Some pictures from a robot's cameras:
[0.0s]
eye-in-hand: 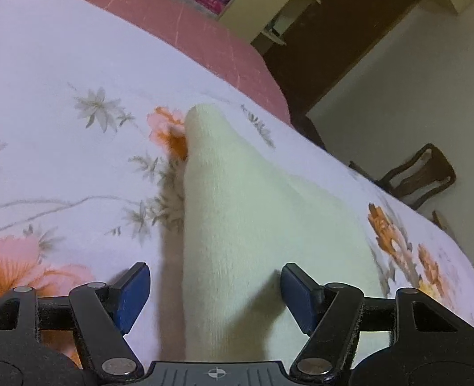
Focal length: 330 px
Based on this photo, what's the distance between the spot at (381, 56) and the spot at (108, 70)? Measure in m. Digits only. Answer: 3.45
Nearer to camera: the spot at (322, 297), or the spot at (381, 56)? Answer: spot at (322, 297)
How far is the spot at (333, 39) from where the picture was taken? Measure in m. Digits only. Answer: 2.90
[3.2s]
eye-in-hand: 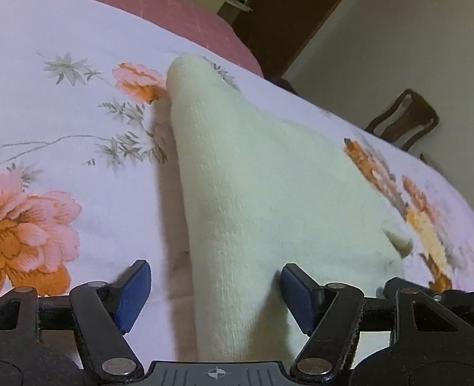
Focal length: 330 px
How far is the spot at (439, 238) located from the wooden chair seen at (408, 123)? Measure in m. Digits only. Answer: 2.14
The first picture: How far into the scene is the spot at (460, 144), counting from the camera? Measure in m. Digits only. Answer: 2.12
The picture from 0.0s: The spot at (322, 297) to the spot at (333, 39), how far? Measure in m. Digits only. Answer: 3.31
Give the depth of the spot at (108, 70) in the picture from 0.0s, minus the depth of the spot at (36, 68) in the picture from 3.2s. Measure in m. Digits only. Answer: 0.05
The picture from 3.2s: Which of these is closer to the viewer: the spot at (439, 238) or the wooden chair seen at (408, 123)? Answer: spot at (439, 238)
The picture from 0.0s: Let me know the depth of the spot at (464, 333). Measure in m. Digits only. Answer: 0.06
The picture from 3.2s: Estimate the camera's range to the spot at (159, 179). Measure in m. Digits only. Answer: 0.22
